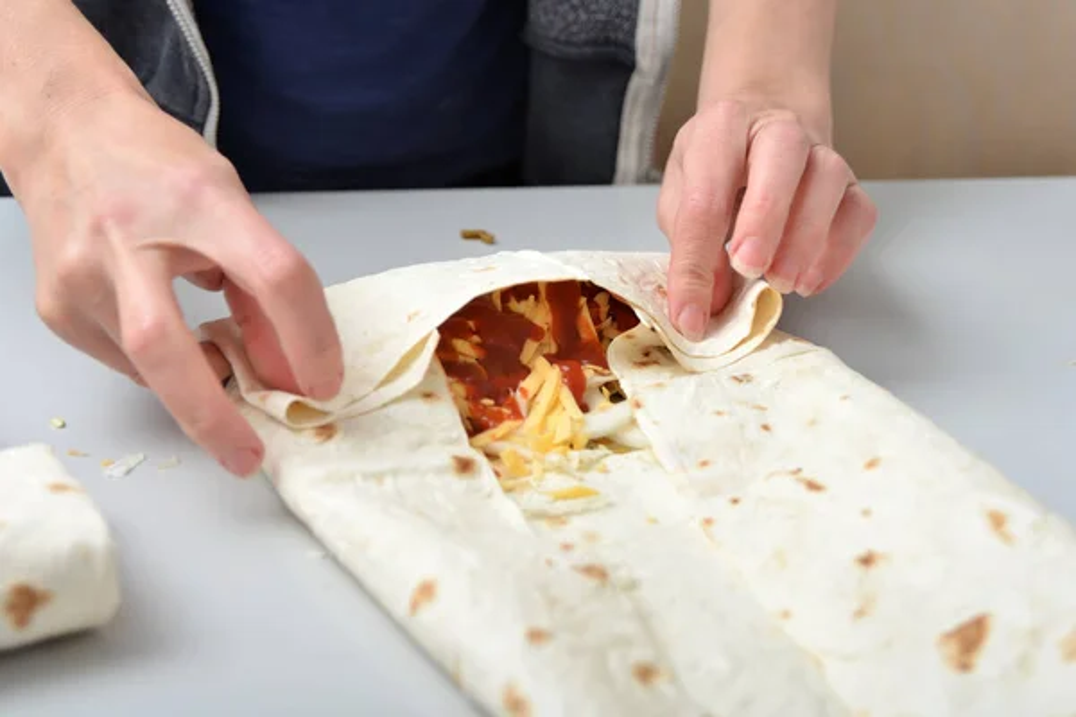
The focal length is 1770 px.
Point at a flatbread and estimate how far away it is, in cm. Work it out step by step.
Position in the image: (467, 278)
Edge pixels: (208, 337), (779, 294)
Size in pixels = sqrt((779 - 208)^2 + (337 - 294)^2) = 573 px
Actual size ≈ 22.0 cm
Depth = focal length * actual size / size in pixels = 1770 * 22.0 / 573 = 68.0 cm
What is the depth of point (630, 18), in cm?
85.5
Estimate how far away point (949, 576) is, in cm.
57.0
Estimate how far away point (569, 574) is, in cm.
57.3
